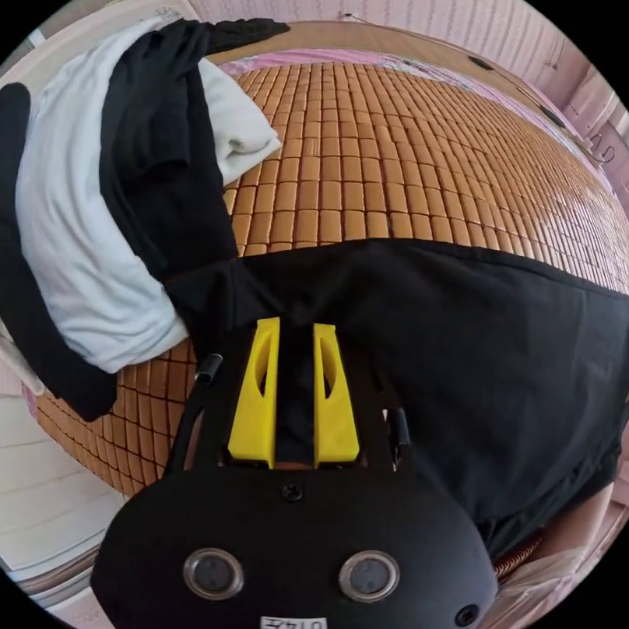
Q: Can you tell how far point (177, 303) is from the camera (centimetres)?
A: 16.2 cm.
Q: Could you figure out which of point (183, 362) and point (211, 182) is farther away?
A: It's point (183, 362).
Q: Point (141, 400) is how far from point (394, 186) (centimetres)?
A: Around 39.6 cm, point to point.
